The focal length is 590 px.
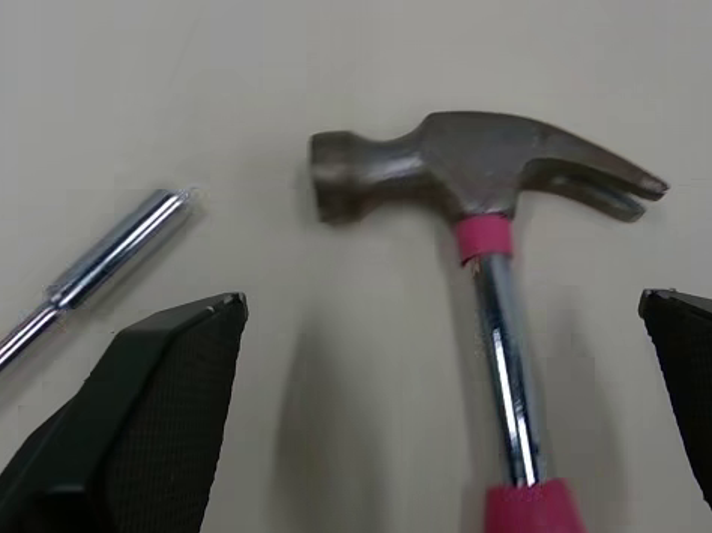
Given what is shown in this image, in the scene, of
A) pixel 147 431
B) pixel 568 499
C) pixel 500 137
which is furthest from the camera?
pixel 500 137

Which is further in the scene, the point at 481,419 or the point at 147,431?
the point at 481,419

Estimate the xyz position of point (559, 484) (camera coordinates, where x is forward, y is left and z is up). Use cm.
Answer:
(10.8, -3.8, -4.1)

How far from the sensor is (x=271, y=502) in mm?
119

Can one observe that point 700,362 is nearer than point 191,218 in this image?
Yes

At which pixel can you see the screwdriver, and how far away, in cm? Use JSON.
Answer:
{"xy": [110, 254], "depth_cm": 13.7}

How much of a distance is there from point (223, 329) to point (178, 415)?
0.02 meters

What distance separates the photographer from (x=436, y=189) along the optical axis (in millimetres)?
132

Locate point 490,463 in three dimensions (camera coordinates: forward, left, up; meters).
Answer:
(0.118, -0.027, -0.040)

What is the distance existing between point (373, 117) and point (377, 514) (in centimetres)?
9.2

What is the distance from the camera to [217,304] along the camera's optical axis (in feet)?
0.31

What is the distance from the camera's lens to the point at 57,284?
0.14 metres

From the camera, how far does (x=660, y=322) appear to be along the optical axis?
0.311 feet

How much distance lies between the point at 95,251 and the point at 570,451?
0.365ft

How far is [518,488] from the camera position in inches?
4.25

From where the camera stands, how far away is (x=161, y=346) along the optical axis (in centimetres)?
7.4

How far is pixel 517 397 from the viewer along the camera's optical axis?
116mm
